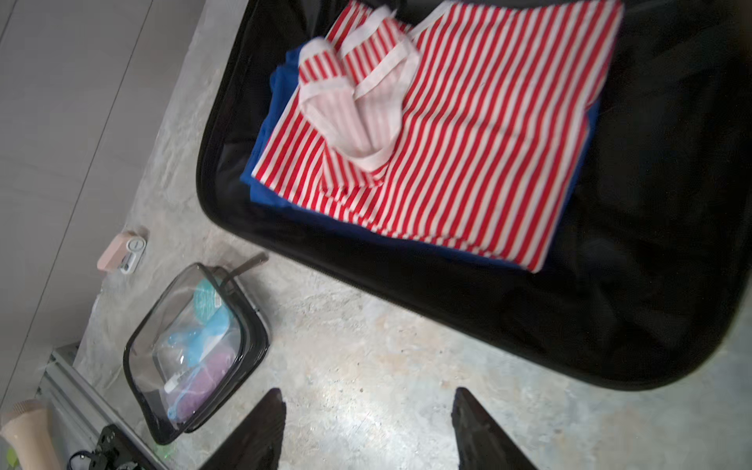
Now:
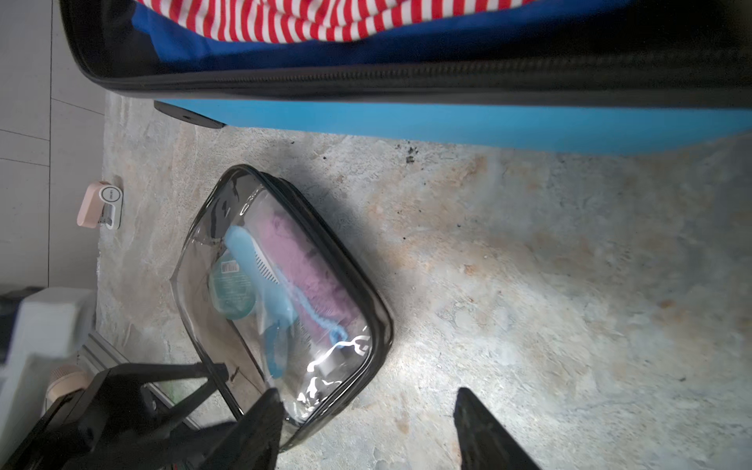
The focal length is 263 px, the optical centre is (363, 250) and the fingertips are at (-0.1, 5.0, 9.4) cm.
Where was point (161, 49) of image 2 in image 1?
[254, 195]
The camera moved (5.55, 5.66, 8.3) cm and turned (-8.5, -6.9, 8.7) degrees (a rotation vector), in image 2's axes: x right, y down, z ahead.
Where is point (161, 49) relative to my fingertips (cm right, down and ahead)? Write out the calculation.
In image 1: (254, 195)
Lens distortion: small
With the camera's turn undone = (254, 195) rotated by (8.5, 6.9, -8.7) degrees = (276, 171)
Disparity in y = 171 - 49 = 122 px
Pixels from centre = 171 - 250 = -79 px
Depth = (focal length × move down - pixels from centre × move ahead) / disparity = (263 × 5.66 - (-79) × 8.3) / 122 = (1488.58 - (-655.7)) / 122 = 2144.28 / 122 = 17.6 cm
Right of the camera ≈ -13.5 cm
Down from the camera ≈ -12.6 cm
Offset = (right, down, depth) - fingertips = (-13.5, -12.6, 17.6) - (-0.1, 5.0, 9.4) = (-13.4, -17.6, 8.2) cm
If I closed now, would that point be between the fingertips? no
